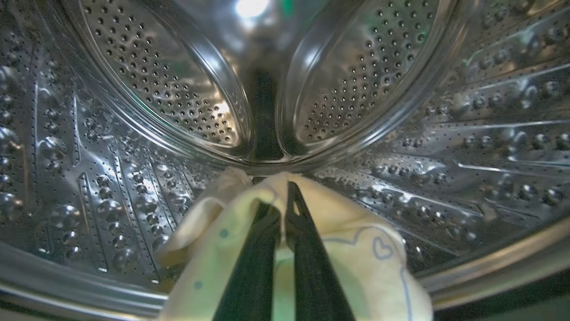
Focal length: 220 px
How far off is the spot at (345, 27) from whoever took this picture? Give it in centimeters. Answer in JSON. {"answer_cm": 26.9}
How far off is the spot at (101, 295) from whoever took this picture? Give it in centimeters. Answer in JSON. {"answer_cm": 14.6}
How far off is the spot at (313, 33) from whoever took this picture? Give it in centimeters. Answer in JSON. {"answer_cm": 28.0}
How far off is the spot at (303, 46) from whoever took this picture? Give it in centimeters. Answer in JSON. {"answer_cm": 29.2}
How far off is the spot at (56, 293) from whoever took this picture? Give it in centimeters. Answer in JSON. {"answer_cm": 13.1}
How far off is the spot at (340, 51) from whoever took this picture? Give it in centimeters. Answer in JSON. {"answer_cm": 28.9}
